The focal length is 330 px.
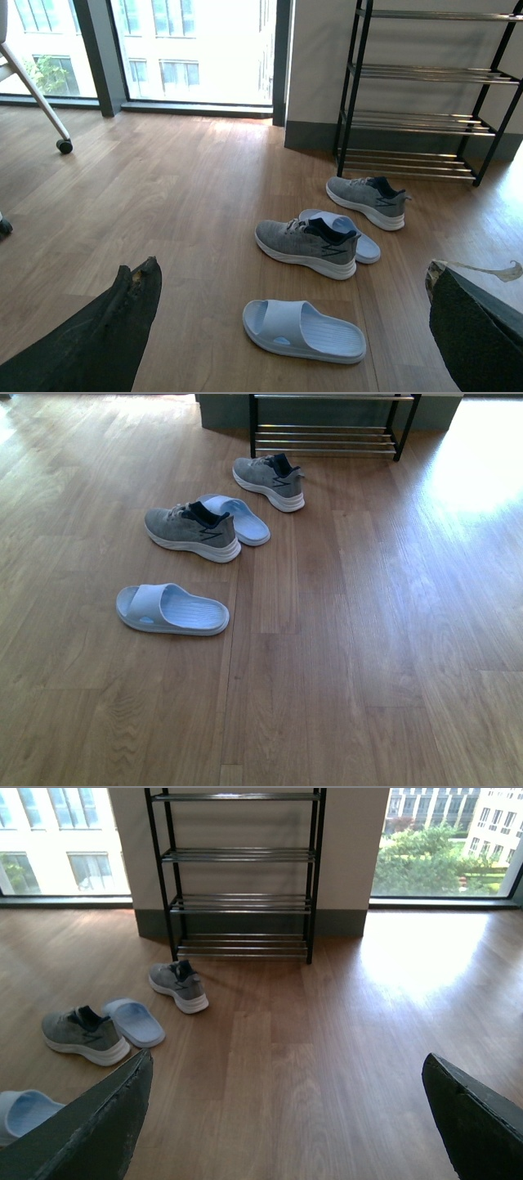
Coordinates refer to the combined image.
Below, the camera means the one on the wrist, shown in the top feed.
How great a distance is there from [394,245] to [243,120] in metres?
1.039

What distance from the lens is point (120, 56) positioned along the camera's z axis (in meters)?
1.646

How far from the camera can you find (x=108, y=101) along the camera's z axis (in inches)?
64.86

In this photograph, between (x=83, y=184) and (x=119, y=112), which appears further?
(x=119, y=112)

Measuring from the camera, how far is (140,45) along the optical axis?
171.1 centimetres

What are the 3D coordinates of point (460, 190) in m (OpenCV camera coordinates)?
(0.661, -0.035, 1.074)

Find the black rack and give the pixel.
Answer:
[433, 75]

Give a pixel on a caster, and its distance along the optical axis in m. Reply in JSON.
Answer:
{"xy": [64, 145], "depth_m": 1.312}

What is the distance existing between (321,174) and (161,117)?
94.1cm

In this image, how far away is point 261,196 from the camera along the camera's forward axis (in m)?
1.032

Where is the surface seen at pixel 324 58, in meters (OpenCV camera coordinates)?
(0.217, -0.483, 1.105)

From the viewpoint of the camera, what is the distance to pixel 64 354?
6.1 cm

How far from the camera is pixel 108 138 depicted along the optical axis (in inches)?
56.42

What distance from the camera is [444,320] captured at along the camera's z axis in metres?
0.088

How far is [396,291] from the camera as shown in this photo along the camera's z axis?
0.723 metres

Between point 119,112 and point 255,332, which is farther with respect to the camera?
point 119,112

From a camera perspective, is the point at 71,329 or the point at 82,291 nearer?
the point at 71,329

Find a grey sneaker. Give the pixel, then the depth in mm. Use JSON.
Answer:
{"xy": [304, 243], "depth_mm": 747}

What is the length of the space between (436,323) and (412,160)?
1260mm

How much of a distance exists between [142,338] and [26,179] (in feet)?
4.237
